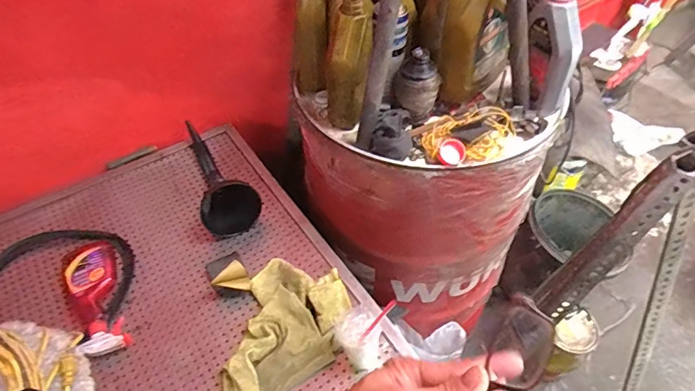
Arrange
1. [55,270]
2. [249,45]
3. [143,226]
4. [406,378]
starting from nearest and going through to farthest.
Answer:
[406,378]
[55,270]
[143,226]
[249,45]

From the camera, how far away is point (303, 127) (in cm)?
97.5

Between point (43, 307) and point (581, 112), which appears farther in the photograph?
point (581, 112)

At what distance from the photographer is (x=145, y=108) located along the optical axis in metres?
1.153

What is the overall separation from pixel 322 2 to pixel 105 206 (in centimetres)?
66.0

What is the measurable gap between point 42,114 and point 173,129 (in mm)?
276

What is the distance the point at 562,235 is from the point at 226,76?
119.3cm

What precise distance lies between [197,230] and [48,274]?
0.952 ft

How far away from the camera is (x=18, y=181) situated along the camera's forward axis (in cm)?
107.4

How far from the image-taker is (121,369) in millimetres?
833

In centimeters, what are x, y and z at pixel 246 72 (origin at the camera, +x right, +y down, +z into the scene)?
(-25.5, -31.0, 119.8)

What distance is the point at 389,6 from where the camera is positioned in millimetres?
730

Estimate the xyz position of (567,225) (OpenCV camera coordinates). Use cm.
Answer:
(73.1, 9.9, 157.6)

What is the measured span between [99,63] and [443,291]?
953 millimetres

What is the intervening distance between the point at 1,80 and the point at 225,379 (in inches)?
29.92

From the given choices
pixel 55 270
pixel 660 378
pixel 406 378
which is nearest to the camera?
pixel 406 378

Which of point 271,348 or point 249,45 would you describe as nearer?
point 271,348

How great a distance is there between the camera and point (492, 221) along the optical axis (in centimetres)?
99.1

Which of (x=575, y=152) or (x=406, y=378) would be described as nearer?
(x=406, y=378)

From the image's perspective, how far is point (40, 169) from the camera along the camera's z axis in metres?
1.088

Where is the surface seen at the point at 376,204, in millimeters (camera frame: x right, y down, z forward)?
(58, 17, 942)

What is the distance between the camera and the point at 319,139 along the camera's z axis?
0.945 meters

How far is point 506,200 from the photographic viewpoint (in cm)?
96.1
